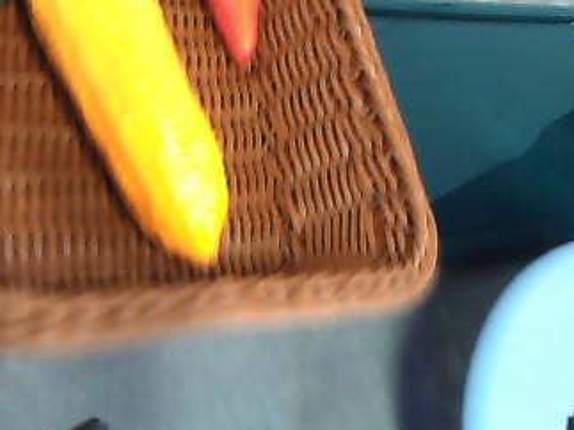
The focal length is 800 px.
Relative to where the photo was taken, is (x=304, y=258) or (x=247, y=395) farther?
(x=304, y=258)

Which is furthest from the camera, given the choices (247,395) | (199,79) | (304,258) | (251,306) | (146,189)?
(199,79)

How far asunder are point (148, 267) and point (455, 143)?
0.673 feet

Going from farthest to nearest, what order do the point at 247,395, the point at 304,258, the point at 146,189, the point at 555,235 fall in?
the point at 555,235
the point at 304,258
the point at 247,395
the point at 146,189

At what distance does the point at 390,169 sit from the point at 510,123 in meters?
0.17

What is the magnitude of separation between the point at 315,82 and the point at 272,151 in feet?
0.12

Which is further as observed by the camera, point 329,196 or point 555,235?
point 555,235

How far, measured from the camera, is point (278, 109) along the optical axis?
0.38 metres

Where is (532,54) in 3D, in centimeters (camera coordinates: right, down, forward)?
(16.0, -10.5, 52.2)

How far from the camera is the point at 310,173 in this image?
36.2 centimetres

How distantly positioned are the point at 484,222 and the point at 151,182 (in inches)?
7.96

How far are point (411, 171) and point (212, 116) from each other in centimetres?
9.5

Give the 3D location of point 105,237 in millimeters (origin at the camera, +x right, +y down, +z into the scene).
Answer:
(-70, 9, 320)

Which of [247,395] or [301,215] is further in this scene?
[301,215]

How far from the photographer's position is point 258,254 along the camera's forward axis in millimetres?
349

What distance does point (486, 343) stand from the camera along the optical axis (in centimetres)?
36.5

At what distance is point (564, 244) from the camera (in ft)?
1.48

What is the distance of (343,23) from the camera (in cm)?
36.6

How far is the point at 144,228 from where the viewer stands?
0.33 metres

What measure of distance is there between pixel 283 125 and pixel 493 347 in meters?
0.14

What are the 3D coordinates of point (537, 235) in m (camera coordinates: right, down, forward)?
(0.140, 0.011, 0.444)

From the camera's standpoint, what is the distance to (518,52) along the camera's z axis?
51.5 centimetres

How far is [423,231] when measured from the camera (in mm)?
324
